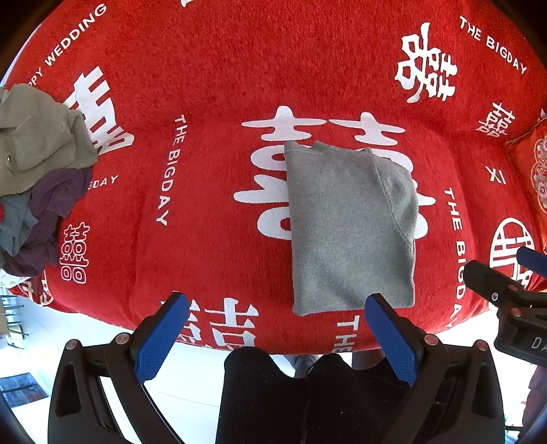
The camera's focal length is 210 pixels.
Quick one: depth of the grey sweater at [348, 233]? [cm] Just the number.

31.6

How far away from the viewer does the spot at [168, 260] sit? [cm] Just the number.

36.8

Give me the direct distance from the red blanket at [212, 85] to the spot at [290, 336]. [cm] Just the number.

50.2

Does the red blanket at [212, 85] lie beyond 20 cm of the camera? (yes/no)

yes

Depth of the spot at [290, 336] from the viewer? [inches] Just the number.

13.3

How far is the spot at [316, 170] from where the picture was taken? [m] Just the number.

0.343

